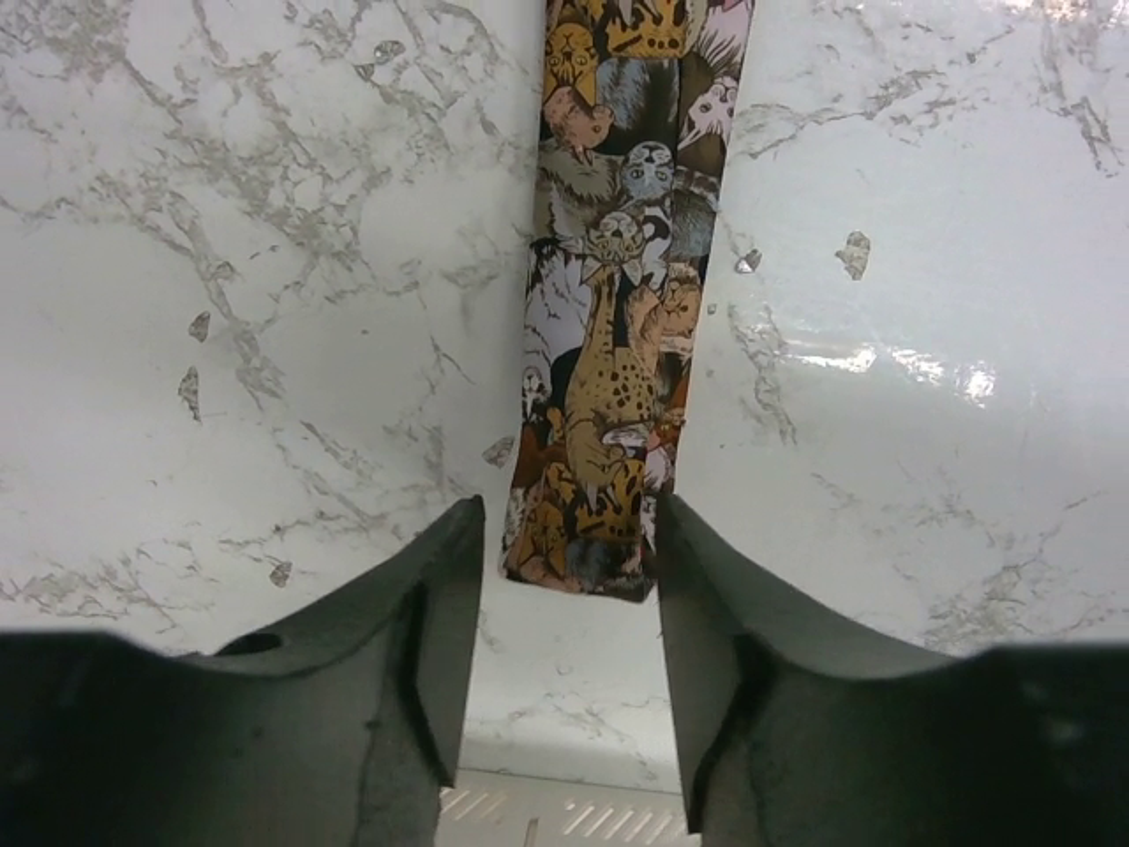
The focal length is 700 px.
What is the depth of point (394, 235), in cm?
17.6
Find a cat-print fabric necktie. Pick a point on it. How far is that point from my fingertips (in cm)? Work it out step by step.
Where the fingertips would meet: pixel (566, 513), depth ≈ 14.9 cm
Cat-print fabric necktie: pixel (641, 71), depth ≈ 14.6 cm
Forward = object depth - fingertip depth = 14.6 - 14.9 = -0.3 cm
Right of the fingertips ≈ 1.6 cm
Down from the fingertips ≈ -9.4 cm
Straight-line distance = sqrt(forward^2 + right^2 + down^2) = sqrt((-0.3)^2 + 1.6^2 + (-9.4)^2) = 9.5 cm
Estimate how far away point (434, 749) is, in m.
0.103
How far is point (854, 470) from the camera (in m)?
0.184
